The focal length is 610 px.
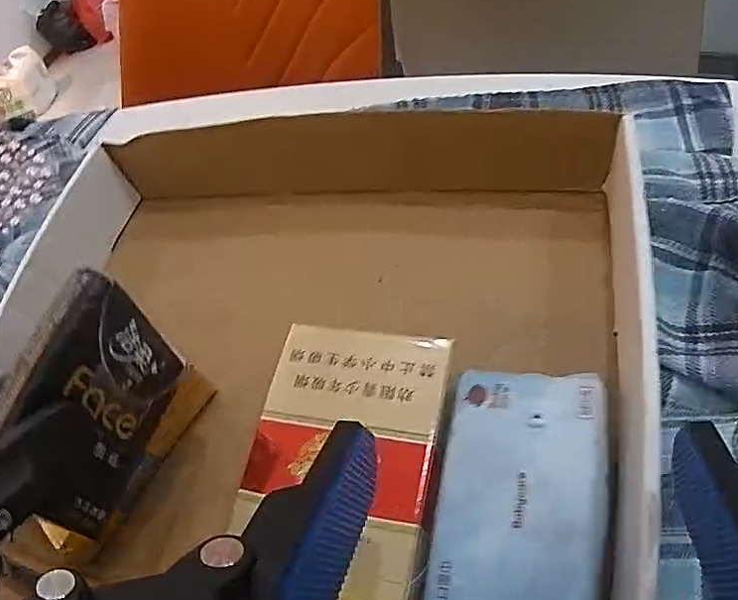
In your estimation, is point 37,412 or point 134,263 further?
point 134,263

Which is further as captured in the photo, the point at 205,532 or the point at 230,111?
the point at 230,111

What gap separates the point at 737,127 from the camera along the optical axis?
0.779 feet

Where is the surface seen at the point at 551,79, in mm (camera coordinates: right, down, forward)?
(91, -115, 293)

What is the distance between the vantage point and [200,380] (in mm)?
212

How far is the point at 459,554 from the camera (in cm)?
14.2

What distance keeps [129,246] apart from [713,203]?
258mm

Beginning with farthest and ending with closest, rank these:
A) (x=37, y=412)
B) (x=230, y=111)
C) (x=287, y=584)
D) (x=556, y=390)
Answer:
(x=230, y=111) → (x=556, y=390) → (x=37, y=412) → (x=287, y=584)

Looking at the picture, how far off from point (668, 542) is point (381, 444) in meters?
0.086

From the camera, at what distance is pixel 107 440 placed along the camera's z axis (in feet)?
0.514

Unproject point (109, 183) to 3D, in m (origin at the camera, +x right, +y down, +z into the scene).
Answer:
(-0.129, -0.053, 0.274)

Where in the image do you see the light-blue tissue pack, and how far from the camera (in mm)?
(522,499), 145 mm

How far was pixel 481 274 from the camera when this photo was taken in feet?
0.713

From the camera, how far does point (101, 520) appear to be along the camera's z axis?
15.7 cm

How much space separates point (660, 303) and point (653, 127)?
10.3cm

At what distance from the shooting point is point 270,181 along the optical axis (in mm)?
263

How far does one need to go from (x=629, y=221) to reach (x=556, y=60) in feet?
2.863

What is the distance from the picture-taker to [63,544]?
0.577 ft
